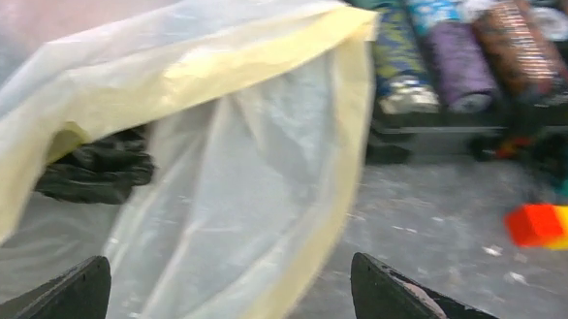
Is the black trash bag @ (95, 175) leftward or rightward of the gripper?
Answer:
left
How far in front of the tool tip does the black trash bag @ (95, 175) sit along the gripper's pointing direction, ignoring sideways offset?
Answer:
8.5 centimetres
